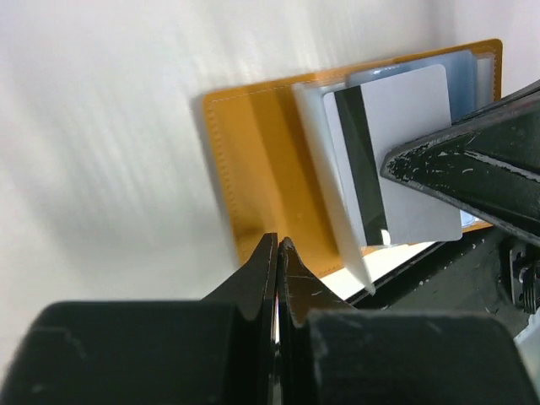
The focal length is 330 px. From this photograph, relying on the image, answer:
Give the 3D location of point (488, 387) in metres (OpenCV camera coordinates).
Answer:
(0.019, 0.016, 0.029)

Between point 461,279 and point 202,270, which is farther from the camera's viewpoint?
point 461,279

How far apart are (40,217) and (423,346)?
0.14 meters

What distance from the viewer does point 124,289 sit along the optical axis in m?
0.14

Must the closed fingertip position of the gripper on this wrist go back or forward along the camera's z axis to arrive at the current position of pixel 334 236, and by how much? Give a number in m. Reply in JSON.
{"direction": "forward", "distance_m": 0.031}

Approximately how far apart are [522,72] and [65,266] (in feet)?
0.98

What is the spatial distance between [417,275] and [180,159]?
175 mm

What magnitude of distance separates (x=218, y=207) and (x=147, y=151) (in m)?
0.04

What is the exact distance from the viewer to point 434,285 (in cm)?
23.0

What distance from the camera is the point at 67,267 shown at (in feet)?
0.42

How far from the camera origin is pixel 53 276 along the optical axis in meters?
0.13

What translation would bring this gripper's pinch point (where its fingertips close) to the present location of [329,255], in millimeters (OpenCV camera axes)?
(30, 10, 33)

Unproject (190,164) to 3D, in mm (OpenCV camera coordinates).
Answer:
(-36, -16, 141)

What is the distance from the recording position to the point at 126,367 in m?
0.03

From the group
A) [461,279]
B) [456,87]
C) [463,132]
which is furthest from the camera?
[461,279]

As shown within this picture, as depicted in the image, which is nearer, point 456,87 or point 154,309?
point 154,309

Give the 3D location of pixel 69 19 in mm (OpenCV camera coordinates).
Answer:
(-71, -63, 113)

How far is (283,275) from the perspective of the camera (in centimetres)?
9.8

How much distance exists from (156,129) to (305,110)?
0.07m

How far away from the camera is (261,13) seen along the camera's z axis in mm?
141

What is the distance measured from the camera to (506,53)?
0.710 feet

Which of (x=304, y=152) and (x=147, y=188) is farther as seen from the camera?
(x=304, y=152)

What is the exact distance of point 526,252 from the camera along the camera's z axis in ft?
0.86

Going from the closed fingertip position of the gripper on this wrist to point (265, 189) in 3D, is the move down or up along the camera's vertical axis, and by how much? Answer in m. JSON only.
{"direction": "up", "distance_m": 0.026}

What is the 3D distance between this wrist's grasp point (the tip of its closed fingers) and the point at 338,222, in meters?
0.04

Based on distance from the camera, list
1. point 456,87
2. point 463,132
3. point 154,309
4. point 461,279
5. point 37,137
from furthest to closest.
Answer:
point 461,279, point 456,87, point 463,132, point 37,137, point 154,309

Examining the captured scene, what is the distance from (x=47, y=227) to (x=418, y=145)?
0.16 metres
